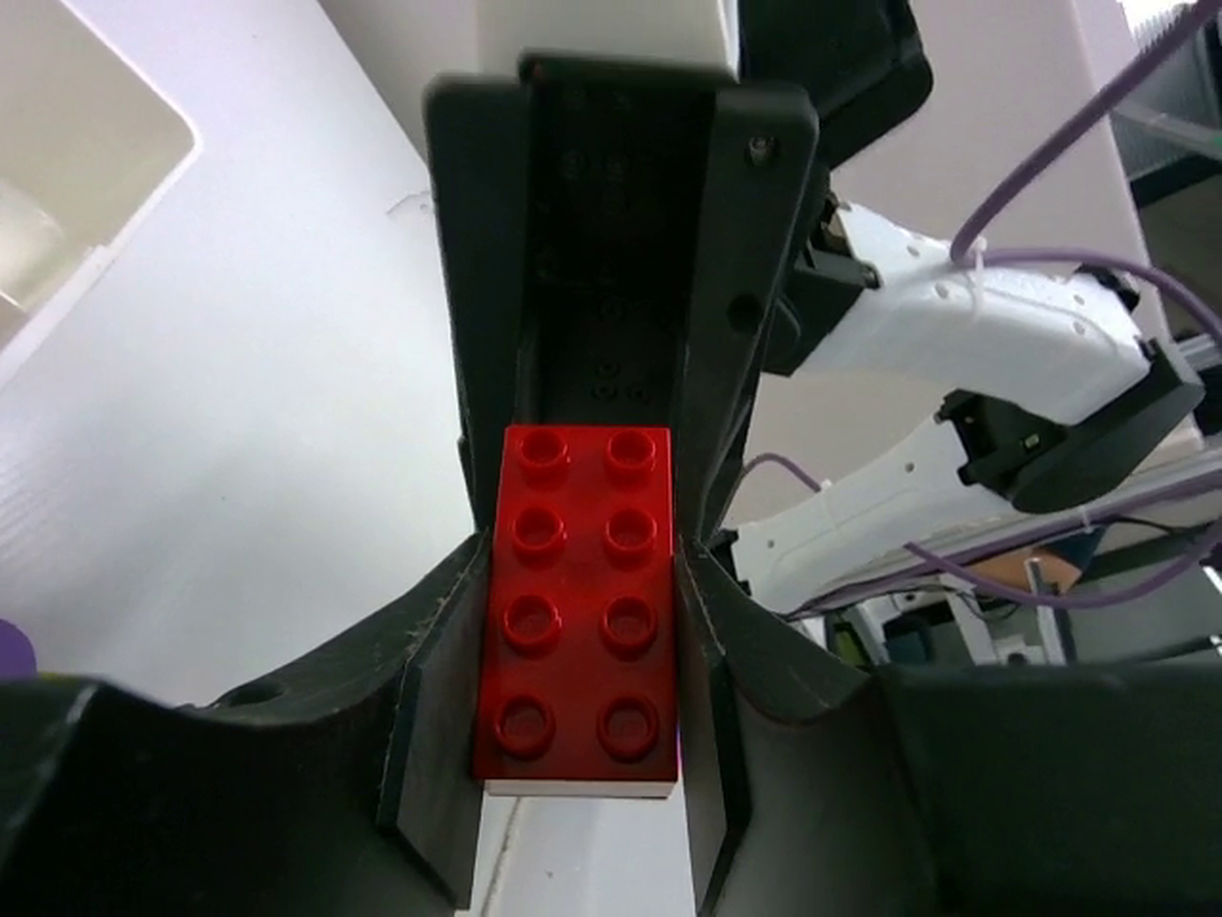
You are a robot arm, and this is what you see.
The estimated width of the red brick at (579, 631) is 3 centimetres.
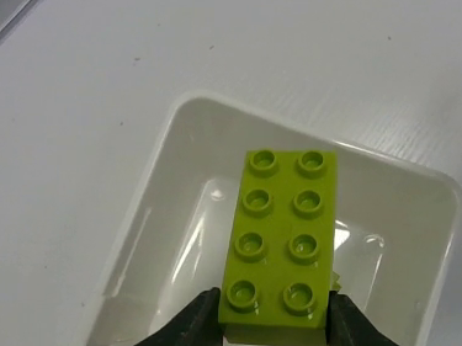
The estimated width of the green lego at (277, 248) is 3 centimetres.
